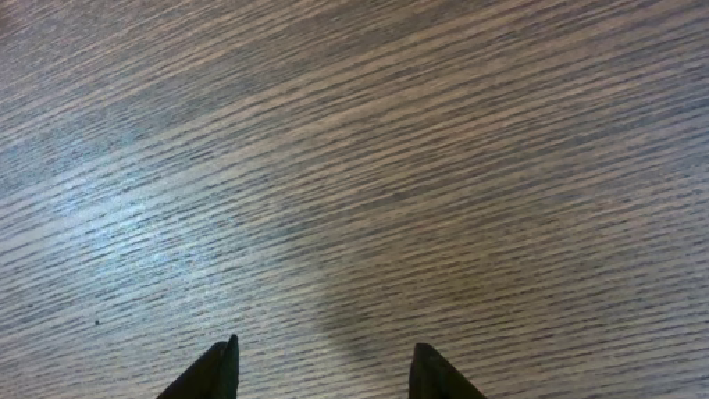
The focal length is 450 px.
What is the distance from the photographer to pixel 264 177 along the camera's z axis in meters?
0.122

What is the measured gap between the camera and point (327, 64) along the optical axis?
0.387 feet

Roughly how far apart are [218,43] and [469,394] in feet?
0.344

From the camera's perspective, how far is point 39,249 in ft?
0.439

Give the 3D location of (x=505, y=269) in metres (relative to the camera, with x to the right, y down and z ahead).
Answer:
(0.037, 0.017, 0.114)

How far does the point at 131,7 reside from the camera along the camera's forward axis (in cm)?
12.5

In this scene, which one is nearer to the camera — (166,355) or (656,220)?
(656,220)

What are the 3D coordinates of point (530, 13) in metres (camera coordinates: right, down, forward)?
(0.042, -0.045, 0.110)

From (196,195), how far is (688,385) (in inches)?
5.16

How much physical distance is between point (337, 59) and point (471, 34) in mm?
34

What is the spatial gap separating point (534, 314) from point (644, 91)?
5.8 cm

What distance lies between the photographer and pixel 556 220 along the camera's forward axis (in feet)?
0.367

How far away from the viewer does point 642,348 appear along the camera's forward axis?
111 mm

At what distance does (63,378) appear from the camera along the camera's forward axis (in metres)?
0.135

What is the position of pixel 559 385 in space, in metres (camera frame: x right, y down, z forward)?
(0.050, 0.046, 0.114)

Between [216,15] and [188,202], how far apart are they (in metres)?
0.052

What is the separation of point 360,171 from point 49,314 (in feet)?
0.354

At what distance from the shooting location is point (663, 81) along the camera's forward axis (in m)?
0.107

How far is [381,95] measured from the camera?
116mm
